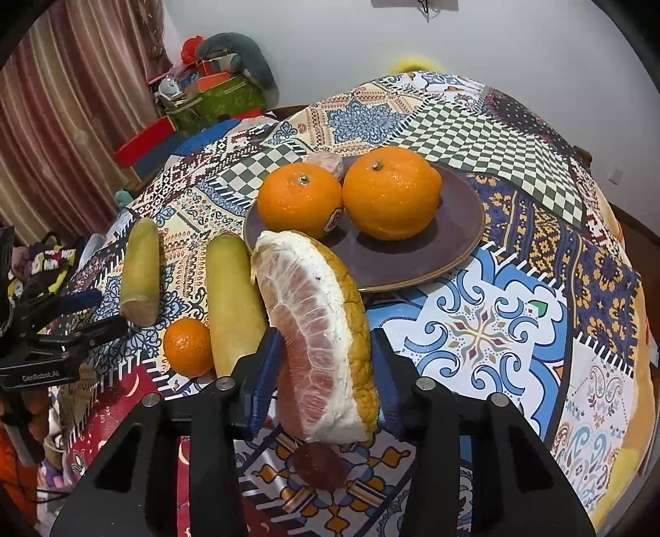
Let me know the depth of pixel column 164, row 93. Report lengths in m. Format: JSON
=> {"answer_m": 1.16}
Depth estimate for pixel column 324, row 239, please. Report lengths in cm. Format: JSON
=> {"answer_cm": 19}
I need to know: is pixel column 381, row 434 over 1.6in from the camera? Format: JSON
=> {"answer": true}
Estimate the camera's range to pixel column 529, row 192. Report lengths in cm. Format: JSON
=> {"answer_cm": 19}
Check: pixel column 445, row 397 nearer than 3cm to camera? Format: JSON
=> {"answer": false}
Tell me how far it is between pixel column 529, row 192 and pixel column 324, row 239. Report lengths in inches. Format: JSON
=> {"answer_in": 9}
